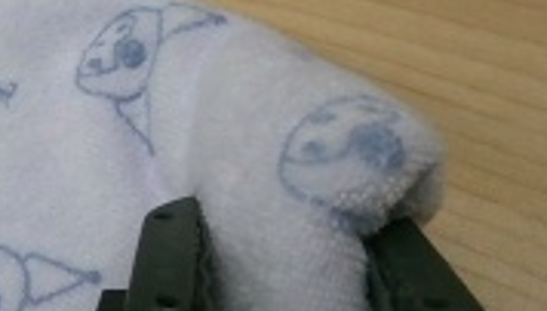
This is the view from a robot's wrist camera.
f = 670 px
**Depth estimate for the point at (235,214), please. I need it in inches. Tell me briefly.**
I'd say 3.4 inches.

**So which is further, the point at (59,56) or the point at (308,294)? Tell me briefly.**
the point at (59,56)

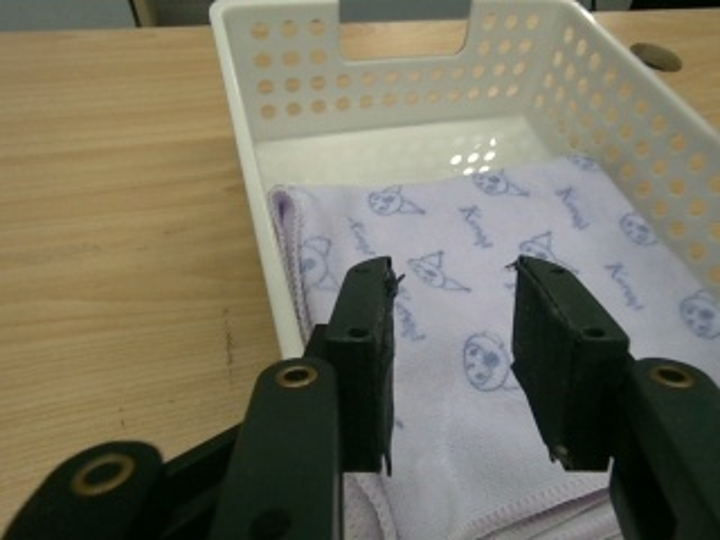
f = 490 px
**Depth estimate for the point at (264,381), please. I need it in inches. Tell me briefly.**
I'd say 2.8 inches.

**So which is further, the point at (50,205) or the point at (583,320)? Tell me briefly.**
the point at (50,205)

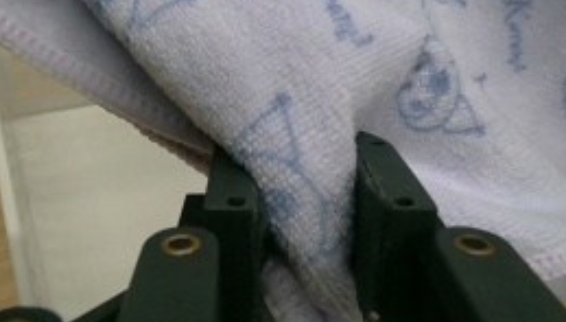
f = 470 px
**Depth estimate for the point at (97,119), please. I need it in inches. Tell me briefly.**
I'd say 14.1 inches.

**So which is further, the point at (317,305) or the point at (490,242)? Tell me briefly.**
the point at (317,305)

